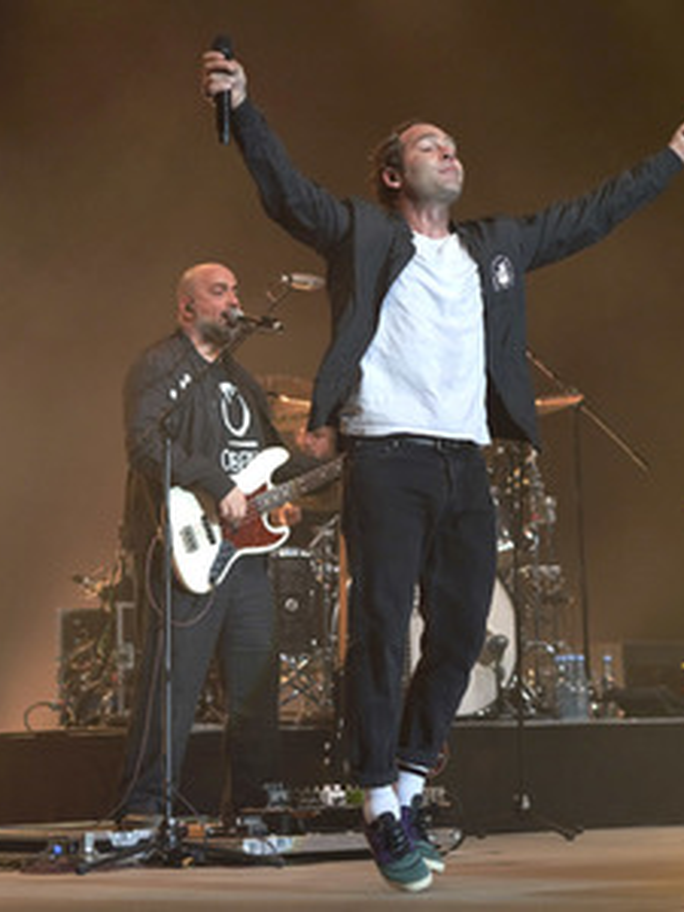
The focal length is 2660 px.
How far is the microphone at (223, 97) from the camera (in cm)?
635.0
